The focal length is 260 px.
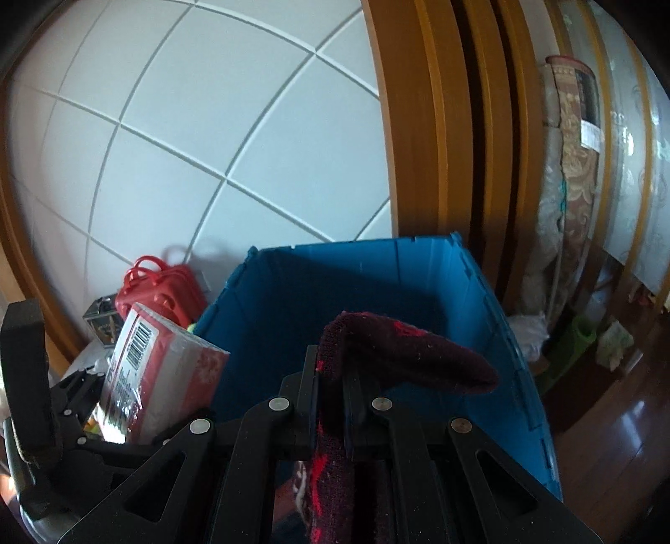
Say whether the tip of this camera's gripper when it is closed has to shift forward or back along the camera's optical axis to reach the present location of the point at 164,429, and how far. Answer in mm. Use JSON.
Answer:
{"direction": "back", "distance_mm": 23}

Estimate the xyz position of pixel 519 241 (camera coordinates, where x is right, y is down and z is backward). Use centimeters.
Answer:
(59.8, -14.1, -65.2)

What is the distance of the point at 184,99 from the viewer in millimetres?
462

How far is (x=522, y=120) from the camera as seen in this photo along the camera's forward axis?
445 mm

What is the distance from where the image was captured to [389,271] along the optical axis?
48.1cm

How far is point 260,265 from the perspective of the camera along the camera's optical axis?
1.579 feet

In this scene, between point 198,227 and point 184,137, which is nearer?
point 184,137

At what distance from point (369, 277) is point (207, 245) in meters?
0.502

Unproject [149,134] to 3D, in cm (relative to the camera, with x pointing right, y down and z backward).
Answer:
(-50.3, -41.9, -49.1)

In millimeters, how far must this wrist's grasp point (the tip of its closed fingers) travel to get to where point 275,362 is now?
392

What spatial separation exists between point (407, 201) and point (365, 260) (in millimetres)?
235

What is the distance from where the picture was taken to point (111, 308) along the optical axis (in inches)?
25.28

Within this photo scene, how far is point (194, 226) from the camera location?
2.185 ft

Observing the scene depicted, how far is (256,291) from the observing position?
458 mm

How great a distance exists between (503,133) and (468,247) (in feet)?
1.141

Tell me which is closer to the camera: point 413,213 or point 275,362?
point 275,362

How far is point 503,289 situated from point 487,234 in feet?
0.882

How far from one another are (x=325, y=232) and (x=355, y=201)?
0.124 meters

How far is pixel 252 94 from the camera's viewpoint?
1.618 ft

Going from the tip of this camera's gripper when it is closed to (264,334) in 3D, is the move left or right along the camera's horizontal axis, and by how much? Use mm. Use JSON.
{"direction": "left", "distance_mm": 124}

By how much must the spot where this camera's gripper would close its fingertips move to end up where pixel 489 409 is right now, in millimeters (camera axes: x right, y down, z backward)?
(181, 104, -101)

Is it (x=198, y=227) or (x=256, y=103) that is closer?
(x=256, y=103)

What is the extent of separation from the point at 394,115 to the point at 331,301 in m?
0.439

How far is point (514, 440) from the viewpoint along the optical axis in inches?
6.49

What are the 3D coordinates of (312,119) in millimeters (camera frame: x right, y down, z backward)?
(-46, -419, -554)
